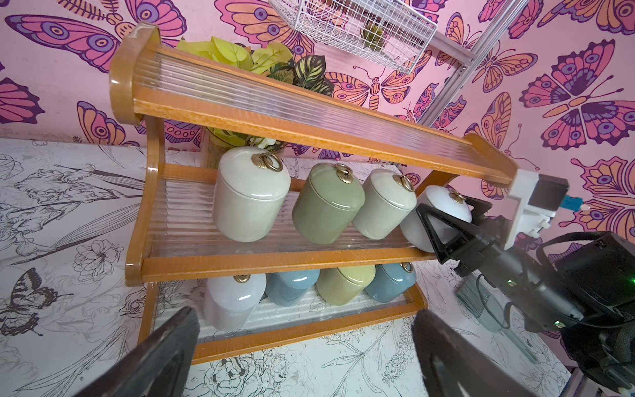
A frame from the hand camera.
Looking at this photo, is point (384, 77) farther from the camera than point (153, 251)? Answer yes or no. Yes.
Give me the range from the camera to point (505, 57). Answer in centimeters. Digits only. 63.8
How distant is point (505, 57) from point (203, 265), in centimeters? Digits only. 90.6
Quick one: depth of point (441, 359), in centimeters? Digits only. 8.4
How far are point (370, 34) and point (384, 77) from each other, in centimeters? Digits only. 20.8
Distance from camera to point (370, 34): does it exceed 20 centimeters? Answer yes or no. Yes.
Give an estimate of the distance between point (153, 251) and point (182, 181). Answer in centimeters. Digits only. 9.6
